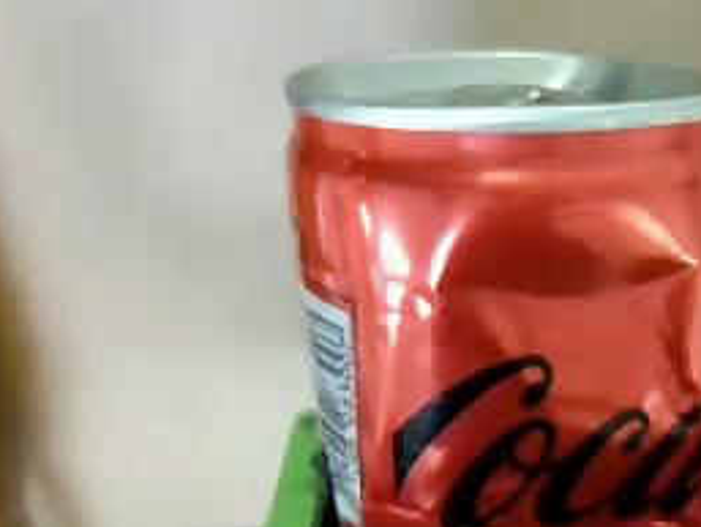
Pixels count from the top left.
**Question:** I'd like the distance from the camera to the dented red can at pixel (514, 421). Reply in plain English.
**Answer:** From where the picture was taken, the dented red can at pixel (514, 421) is about 3.8 inches away.

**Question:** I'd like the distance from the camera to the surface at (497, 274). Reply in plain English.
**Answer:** From where the picture was taken, the surface at (497, 274) is about 3.7 inches away.

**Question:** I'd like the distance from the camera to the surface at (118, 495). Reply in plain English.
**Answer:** From where the picture was taken, the surface at (118, 495) is about 8.3 inches away.

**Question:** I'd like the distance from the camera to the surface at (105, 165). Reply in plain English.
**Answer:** From where the picture was taken, the surface at (105, 165) is about 7.2 inches away.

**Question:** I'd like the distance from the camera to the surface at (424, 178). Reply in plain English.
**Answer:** From where the picture was taken, the surface at (424, 178) is about 3.6 inches away.

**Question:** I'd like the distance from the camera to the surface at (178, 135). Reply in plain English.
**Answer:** From where the picture was taken, the surface at (178, 135) is about 7.0 inches away.

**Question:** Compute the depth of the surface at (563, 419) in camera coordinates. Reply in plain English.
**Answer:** The camera sees the surface at (563, 419) at a depth of 3.8 inches.

